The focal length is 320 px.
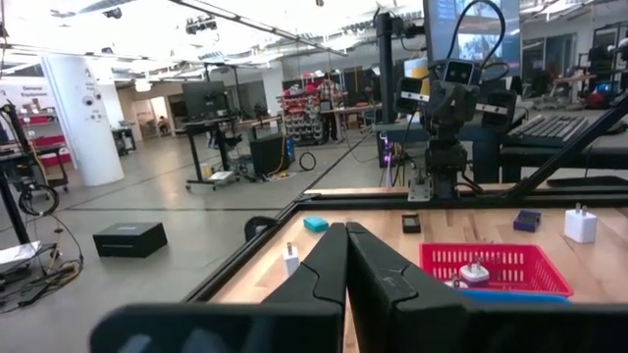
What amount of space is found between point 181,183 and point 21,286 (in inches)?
97.15

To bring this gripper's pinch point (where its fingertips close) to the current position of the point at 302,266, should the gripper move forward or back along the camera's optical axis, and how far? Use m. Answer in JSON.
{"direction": "back", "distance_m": 0.037}

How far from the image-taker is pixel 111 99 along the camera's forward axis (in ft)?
17.01

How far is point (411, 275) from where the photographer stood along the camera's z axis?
2.68 inches

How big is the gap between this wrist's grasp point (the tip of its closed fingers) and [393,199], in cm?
69.8

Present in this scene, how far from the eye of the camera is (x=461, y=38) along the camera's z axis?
103.6cm

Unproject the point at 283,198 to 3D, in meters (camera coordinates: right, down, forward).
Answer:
(-0.373, 0.212, 3.521)

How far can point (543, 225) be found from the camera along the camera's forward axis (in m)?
0.59

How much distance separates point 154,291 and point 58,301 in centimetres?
68.1

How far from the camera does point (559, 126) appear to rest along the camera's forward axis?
95.8cm

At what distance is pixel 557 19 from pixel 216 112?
15.233 ft

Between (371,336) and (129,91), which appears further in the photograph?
(129,91)

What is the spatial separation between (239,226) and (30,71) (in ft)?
14.35

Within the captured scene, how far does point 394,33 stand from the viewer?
1.13m

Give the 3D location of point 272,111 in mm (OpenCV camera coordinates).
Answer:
(-744, -1138, 5311)

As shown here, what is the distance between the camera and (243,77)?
516.0cm

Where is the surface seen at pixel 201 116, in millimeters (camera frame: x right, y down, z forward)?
(-1377, -756, 3791)

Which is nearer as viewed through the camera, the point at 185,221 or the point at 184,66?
the point at 185,221

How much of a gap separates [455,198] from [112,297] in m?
2.26

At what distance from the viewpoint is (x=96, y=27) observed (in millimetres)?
4637

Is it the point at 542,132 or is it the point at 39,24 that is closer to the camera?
the point at 542,132

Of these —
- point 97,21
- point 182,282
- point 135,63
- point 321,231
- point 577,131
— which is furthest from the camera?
point 135,63

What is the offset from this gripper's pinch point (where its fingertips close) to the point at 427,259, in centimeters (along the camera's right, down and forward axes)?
(15.0, 9.7, 34.9)

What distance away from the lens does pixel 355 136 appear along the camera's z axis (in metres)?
5.43

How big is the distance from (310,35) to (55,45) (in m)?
3.57

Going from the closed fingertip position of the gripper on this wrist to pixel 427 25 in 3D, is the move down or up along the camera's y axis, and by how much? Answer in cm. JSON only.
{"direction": "up", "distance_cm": 46.6}

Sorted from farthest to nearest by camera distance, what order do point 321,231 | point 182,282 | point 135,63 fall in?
1. point 135,63
2. point 182,282
3. point 321,231
